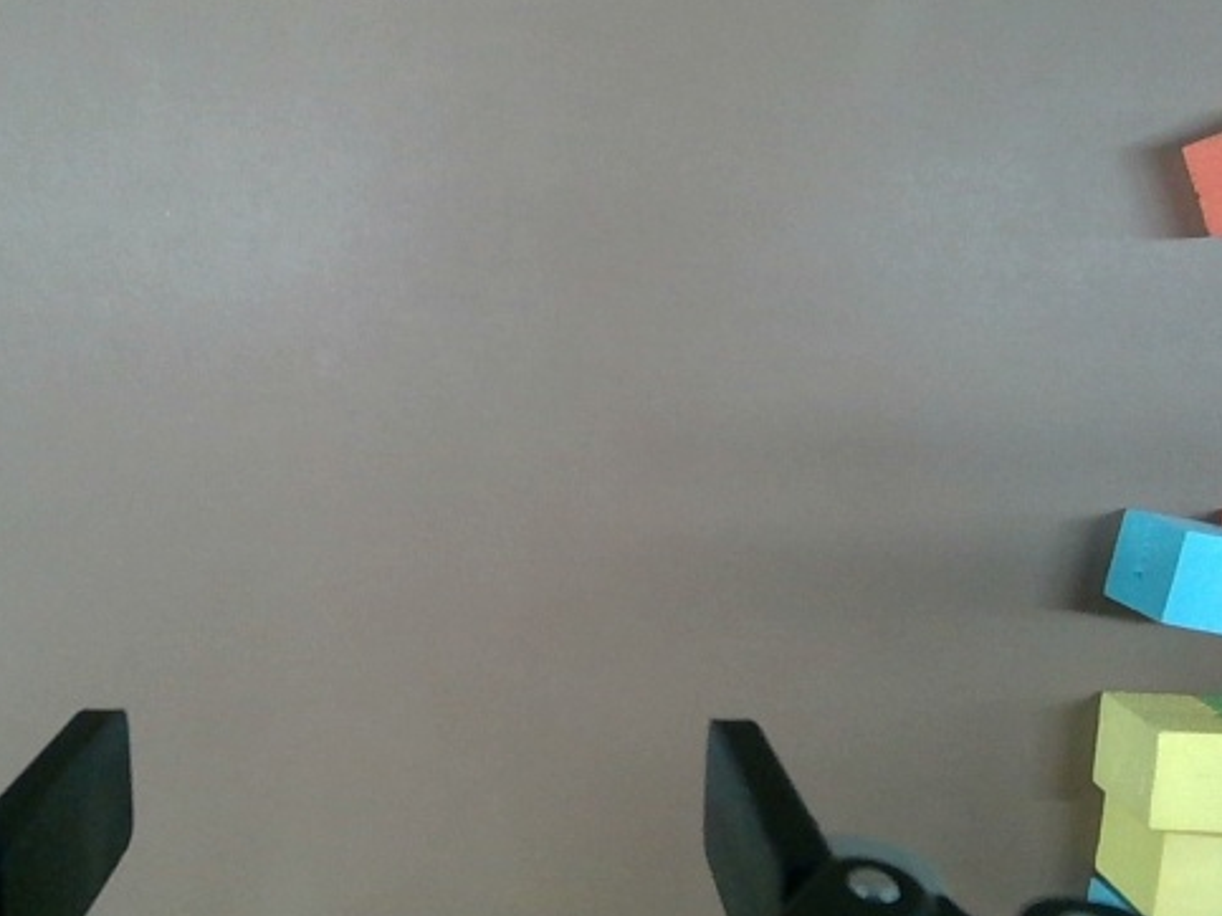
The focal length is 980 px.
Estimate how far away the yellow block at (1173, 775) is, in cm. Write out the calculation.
Physical span ≈ 8.6 cm
Edge pixels: (1169, 829), (1181, 693)
Span in pixels = √((1181 − 1169)² + (829 − 693)²) = 137 px
Depth = focal length × physical span ÷ span in pixels = 980 × 8.6 ÷ 137 = 61.5 cm
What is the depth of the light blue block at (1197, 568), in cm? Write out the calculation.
Physical span ≈ 6.1 cm
Edge pixels: (1183, 625), (1208, 525)
Span in pixels = √((1208 − 1183)² + (625 − 525)²) = 103 px
Depth = focal length × physical span ÷ span in pixels = 980 × 6.1 ÷ 103 = 58.0 cm
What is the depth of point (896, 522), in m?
0.636
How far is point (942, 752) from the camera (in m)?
0.650
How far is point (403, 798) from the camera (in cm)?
66.9
